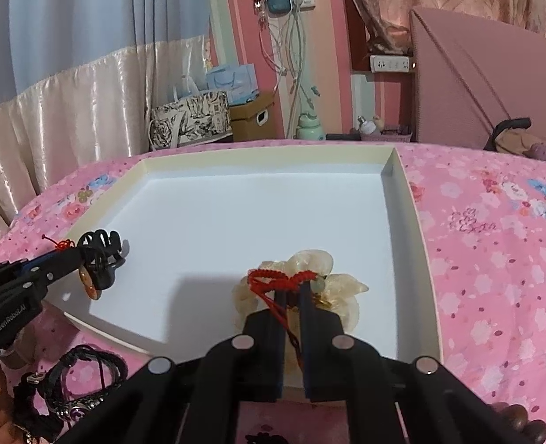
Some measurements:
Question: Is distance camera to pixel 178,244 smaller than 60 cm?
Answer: yes

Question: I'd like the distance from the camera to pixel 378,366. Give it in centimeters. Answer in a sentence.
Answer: Seen from the camera, pixel 378,366 lies at a depth of 6.3 cm.

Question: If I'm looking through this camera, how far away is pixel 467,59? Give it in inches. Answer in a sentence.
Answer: From the viewpoint of this photo, pixel 467,59 is 23.8 in away.

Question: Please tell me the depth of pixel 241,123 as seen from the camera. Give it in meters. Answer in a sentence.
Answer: The depth of pixel 241,123 is 0.821 m.

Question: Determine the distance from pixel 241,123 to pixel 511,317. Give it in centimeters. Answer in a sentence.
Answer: The straight-line distance between pixel 241,123 and pixel 511,317 is 83.6 cm.

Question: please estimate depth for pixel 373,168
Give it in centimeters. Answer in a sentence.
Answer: The z-distance from the camera to pixel 373,168 is 27.3 cm.

